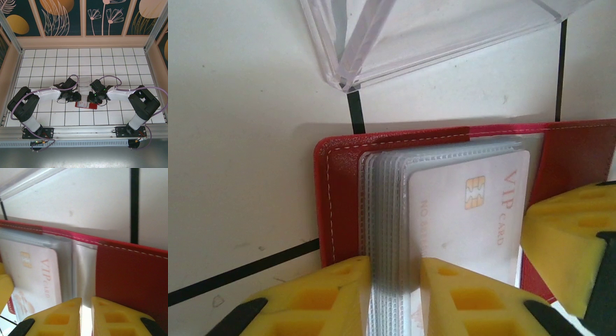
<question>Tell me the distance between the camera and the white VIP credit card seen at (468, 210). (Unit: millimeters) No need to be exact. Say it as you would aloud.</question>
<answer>ninety-five millimetres</answer>
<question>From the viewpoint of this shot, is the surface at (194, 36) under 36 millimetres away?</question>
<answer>no</answer>
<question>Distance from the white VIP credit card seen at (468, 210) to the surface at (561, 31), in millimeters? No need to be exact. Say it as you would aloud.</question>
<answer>ninety millimetres</answer>
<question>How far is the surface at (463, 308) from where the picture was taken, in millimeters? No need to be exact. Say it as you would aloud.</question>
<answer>seventy-one millimetres</answer>
